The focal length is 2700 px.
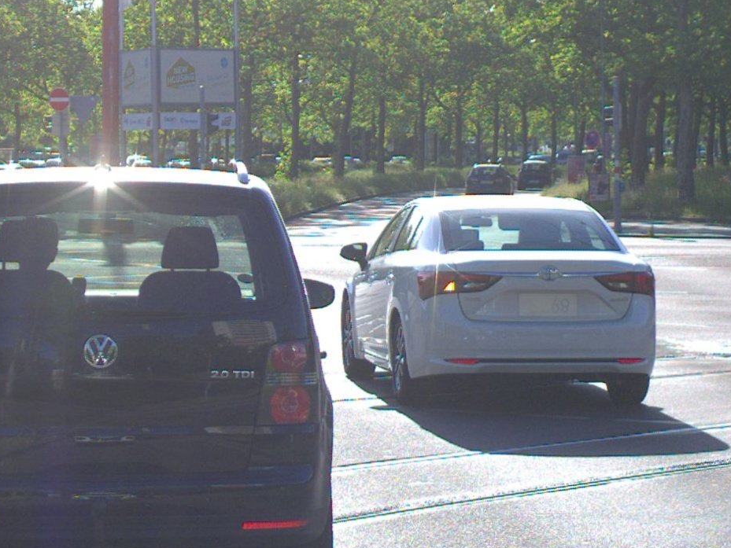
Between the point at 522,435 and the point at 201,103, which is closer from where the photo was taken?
the point at 522,435

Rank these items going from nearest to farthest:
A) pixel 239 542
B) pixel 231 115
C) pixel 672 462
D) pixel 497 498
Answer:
pixel 239 542, pixel 497 498, pixel 672 462, pixel 231 115

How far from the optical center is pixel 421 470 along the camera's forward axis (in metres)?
15.4

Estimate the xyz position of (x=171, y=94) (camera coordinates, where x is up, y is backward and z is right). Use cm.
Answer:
(482, -7269, -524)

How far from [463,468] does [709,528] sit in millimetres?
2951

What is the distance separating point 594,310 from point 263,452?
29.0ft

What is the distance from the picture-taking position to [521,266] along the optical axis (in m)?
18.0

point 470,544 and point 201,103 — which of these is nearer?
point 470,544

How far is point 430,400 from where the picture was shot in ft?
61.2

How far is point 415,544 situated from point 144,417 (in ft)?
10.4

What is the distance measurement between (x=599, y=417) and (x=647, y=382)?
0.75m

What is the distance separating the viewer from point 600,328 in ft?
58.4

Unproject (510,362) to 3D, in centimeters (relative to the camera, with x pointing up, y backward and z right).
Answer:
(-57, -1766, 95)

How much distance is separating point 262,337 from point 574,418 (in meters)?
9.49

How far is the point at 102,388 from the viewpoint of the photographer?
900 centimetres

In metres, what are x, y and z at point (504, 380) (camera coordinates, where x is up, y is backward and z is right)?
(-0.69, -17.63, 0.91)

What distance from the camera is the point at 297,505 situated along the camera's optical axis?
9158 millimetres

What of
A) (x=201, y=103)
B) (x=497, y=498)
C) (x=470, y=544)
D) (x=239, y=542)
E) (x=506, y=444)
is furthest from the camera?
(x=201, y=103)

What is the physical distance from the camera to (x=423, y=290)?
61.4 feet

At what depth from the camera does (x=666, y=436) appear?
57.4ft

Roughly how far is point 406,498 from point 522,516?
1.08m

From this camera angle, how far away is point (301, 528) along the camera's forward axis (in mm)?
9195

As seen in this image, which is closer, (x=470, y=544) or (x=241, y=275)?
(x=241, y=275)
